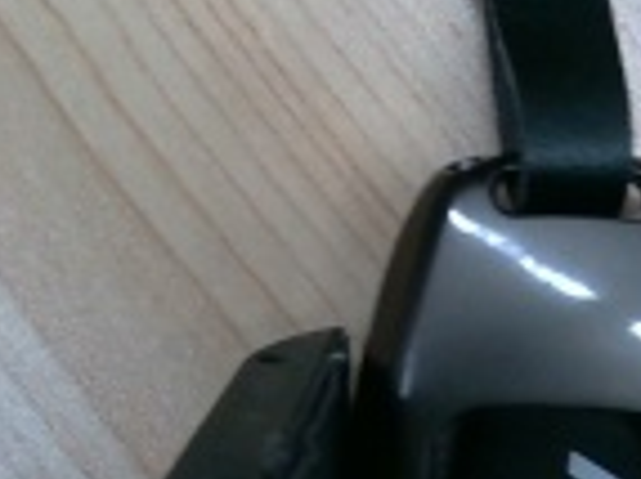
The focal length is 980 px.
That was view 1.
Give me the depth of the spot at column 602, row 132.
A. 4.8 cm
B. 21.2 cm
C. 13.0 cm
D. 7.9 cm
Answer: D. 7.9 cm
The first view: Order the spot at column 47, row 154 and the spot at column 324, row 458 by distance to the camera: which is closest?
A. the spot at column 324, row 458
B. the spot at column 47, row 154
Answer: A. the spot at column 324, row 458
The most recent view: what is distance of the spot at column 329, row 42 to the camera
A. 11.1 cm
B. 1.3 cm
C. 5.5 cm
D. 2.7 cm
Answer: A. 11.1 cm
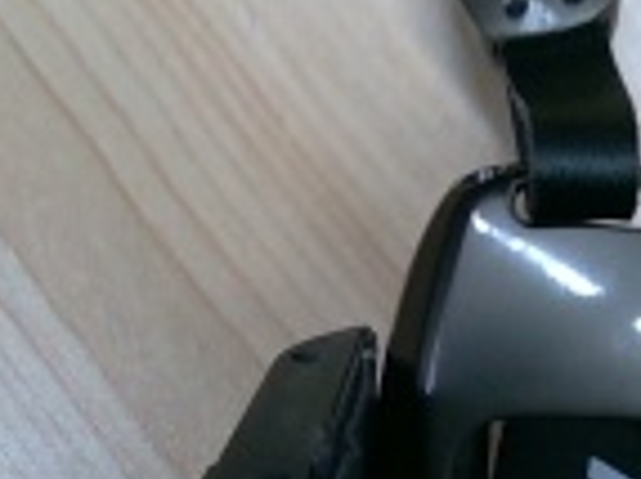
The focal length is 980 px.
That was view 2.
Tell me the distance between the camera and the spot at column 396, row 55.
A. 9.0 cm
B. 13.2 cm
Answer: B. 13.2 cm
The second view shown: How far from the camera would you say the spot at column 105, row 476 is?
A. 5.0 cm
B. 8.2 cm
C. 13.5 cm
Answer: C. 13.5 cm
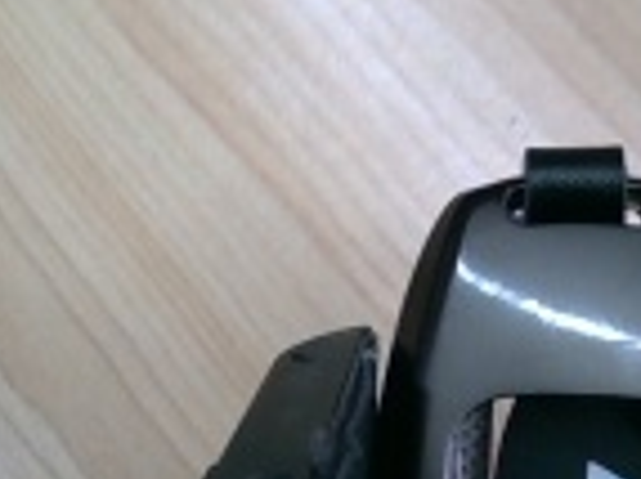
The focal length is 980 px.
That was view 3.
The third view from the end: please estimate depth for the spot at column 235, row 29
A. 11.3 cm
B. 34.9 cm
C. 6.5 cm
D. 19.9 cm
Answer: A. 11.3 cm
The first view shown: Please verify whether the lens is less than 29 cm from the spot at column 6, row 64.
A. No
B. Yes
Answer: B. Yes
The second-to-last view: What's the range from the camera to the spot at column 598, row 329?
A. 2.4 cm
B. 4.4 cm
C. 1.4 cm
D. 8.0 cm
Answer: D. 8.0 cm
